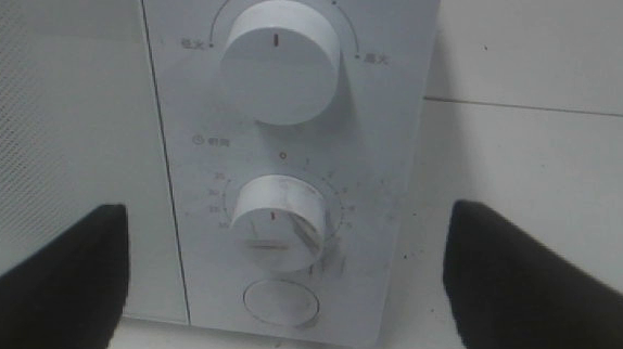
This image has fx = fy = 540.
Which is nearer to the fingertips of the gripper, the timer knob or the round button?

the timer knob

